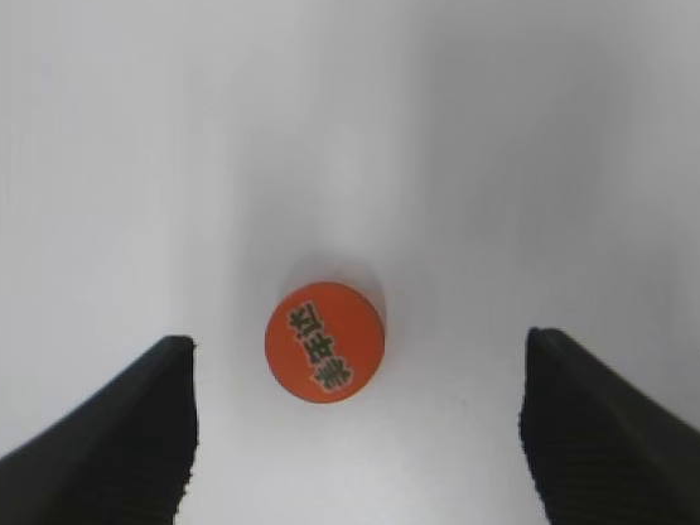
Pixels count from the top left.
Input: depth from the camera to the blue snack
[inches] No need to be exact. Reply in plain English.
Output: I can't find the blue snack in this picture.
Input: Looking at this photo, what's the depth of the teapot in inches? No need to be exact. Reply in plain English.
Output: I can't see the teapot here.
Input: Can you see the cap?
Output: yes
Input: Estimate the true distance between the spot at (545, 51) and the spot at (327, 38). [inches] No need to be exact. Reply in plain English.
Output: Going straight from the spot at (545, 51) to the spot at (327, 38) covers 2 inches.
